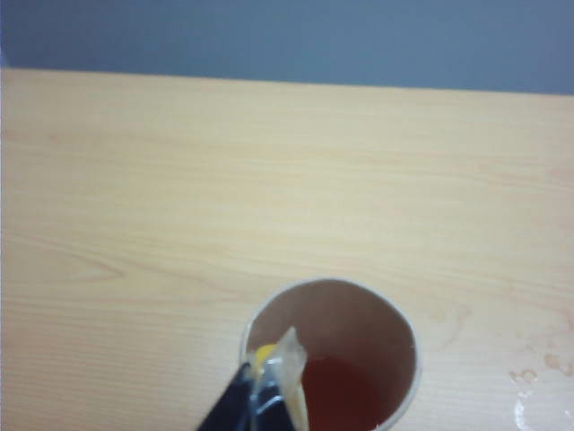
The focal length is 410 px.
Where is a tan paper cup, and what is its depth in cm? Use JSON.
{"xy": [342, 319], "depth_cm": 20.3}
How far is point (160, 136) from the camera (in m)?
0.485
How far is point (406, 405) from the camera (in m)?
0.148
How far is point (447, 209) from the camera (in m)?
0.375
